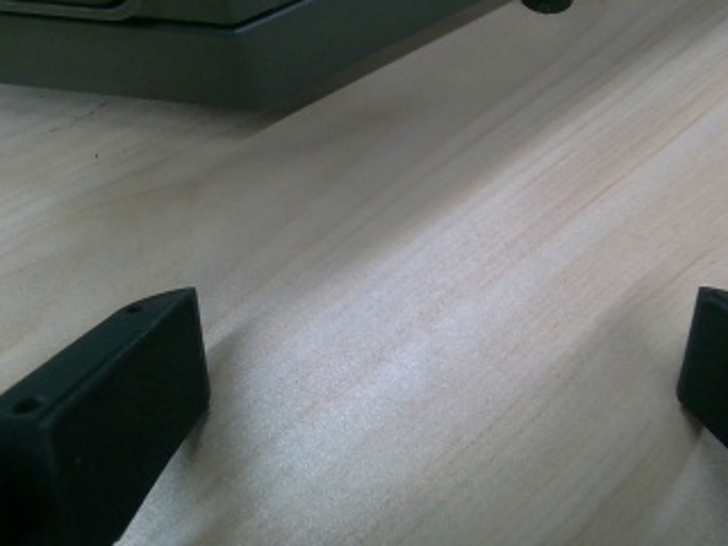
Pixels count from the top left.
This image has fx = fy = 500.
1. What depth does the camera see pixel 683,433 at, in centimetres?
11.6 centimetres
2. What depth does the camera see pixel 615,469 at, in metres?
0.113 metres
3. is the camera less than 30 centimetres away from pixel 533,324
yes
